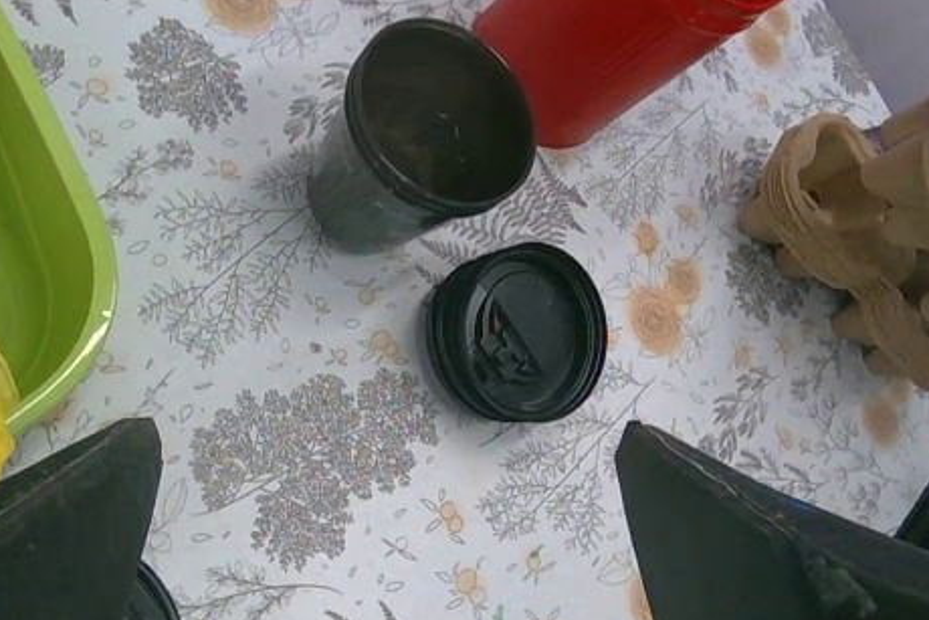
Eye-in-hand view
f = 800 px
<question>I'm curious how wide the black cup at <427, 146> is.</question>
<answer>I'd put it at 10.1 centimeters.</answer>
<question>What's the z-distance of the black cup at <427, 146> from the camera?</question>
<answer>Depth: 41.0 centimeters.</answer>
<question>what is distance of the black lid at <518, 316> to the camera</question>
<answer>41.6 centimeters or so.</answer>
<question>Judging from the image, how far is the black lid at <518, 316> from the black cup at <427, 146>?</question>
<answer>Roughly 10.0 centimeters.</answer>
